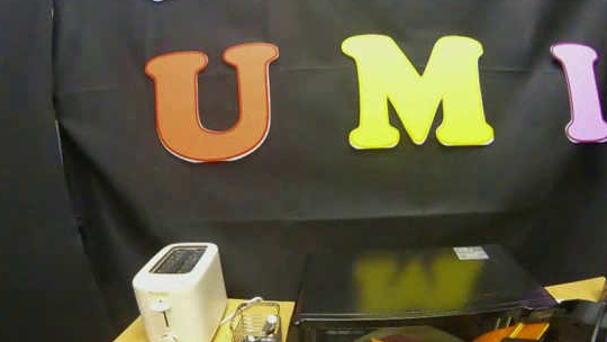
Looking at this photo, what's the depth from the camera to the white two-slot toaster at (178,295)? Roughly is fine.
48 centimetres
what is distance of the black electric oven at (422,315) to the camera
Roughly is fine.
33 centimetres
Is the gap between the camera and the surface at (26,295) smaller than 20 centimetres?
no
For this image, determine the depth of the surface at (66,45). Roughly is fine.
67 centimetres
